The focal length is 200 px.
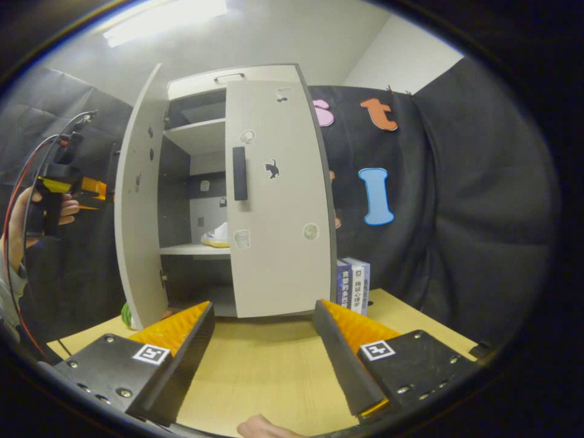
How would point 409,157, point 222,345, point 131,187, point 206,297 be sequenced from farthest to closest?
point 409,157, point 206,297, point 222,345, point 131,187

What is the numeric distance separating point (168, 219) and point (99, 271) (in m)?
0.547

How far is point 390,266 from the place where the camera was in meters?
0.920

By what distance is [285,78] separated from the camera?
53.7 centimetres

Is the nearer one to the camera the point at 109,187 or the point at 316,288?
the point at 316,288

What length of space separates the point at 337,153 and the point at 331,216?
1.925 feet

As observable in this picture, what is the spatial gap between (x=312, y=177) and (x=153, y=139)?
478 millimetres

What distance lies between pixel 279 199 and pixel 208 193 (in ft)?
1.467

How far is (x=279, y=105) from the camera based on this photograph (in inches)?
19.33

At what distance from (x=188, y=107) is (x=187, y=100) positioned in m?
0.060

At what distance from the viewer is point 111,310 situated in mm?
550

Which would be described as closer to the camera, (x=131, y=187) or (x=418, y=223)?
(x=131, y=187)

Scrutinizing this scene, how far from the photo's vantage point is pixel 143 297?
0.322 metres

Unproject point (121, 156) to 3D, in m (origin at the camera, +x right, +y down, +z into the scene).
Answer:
(-0.376, -0.170, 0.292)

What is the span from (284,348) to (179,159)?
827 millimetres

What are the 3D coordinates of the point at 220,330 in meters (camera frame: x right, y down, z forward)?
(-0.216, 0.411, 0.502)

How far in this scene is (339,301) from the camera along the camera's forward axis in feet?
1.719

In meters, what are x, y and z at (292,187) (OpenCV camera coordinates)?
(0.004, -0.088, 0.477)

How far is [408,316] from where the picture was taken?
56.8cm

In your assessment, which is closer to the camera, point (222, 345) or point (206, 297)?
point (222, 345)

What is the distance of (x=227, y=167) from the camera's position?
1.442 ft

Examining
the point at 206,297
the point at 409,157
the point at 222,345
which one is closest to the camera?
the point at 222,345

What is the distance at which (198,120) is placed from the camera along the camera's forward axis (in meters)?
0.708
